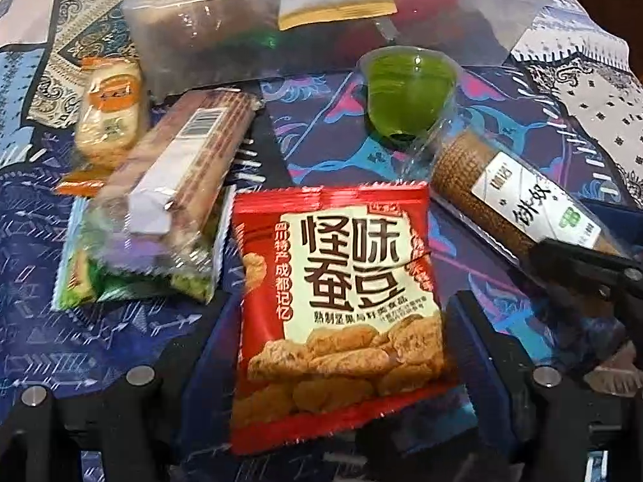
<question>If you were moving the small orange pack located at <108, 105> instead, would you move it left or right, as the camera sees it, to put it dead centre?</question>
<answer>right</answer>
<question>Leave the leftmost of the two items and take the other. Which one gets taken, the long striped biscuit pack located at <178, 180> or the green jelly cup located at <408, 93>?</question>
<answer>the green jelly cup</answer>
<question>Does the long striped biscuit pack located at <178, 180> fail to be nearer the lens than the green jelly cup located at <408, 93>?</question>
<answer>no</answer>
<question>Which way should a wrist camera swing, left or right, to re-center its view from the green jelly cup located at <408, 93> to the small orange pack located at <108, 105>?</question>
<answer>left</answer>
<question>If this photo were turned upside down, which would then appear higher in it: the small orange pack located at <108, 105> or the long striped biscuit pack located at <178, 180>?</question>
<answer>the long striped biscuit pack</answer>
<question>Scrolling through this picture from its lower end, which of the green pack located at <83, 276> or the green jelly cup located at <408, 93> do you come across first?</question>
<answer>the green pack</answer>
